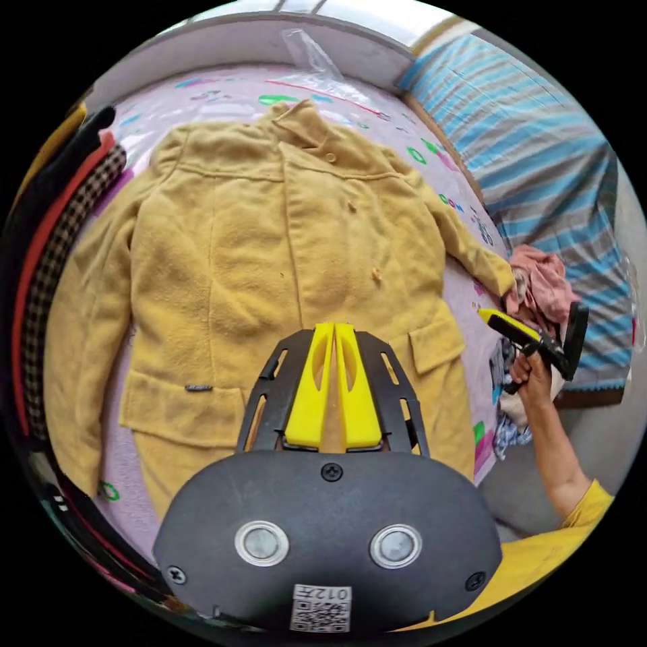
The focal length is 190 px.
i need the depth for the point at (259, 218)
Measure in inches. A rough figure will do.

It's 8 inches away.

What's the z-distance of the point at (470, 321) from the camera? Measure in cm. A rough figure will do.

Roughly 38 centimetres.

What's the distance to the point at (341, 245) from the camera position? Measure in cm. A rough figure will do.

Approximately 24 centimetres.

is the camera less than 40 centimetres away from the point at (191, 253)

yes

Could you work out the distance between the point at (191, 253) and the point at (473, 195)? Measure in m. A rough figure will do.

Roughly 1.08 metres in a straight line.

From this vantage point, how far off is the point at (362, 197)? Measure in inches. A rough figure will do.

Its depth is about 11 inches.

